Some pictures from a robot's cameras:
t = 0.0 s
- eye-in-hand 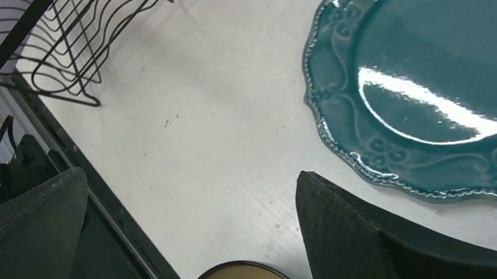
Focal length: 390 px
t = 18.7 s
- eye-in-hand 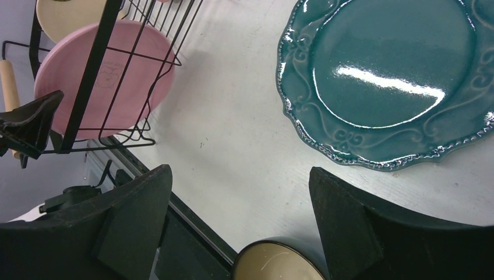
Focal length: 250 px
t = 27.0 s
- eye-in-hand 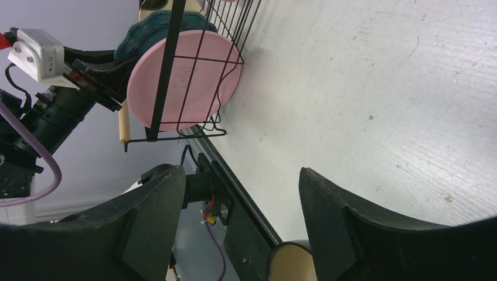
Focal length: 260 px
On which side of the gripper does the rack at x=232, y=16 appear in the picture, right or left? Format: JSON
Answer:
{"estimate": "left"}
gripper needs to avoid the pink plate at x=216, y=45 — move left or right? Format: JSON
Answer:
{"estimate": "right"}
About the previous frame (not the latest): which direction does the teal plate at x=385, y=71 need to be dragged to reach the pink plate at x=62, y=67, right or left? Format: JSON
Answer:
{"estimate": "left"}
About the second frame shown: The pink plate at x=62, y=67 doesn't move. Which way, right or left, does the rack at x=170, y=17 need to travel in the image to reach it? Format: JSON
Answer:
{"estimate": "left"}
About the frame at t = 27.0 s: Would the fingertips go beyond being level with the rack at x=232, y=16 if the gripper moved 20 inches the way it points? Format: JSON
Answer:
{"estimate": true}
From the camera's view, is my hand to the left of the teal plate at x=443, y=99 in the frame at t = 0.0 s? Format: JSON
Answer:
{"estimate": true}
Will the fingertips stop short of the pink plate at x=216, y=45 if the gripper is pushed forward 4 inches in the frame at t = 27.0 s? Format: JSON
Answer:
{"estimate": true}
